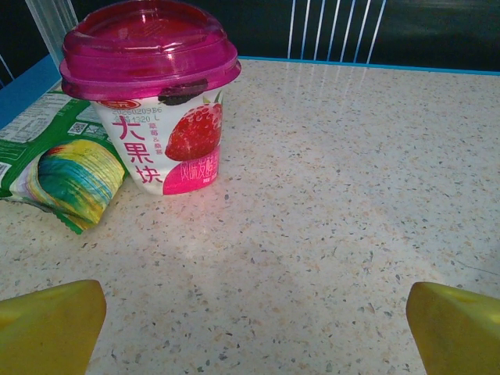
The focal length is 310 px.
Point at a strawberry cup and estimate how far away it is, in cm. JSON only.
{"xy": [156, 94], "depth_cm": 15.5}
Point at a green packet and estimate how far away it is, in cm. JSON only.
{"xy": [54, 155], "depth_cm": 21.6}
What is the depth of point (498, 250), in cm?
19.9
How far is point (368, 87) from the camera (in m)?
0.351
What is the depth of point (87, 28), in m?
0.163
